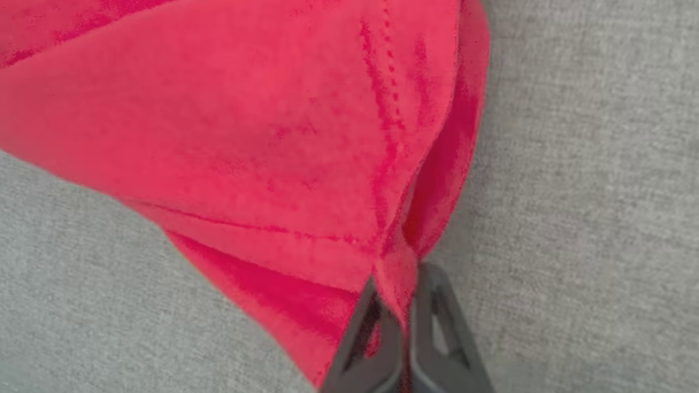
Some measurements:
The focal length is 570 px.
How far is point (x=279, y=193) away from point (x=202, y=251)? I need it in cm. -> 3.5 cm
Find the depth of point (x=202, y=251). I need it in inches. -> 6.2 in
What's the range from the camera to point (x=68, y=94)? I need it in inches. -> 6.3 in
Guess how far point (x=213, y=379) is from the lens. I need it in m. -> 0.160 m
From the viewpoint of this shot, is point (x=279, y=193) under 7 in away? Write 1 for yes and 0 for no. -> 1
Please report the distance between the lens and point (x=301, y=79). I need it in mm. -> 124 mm
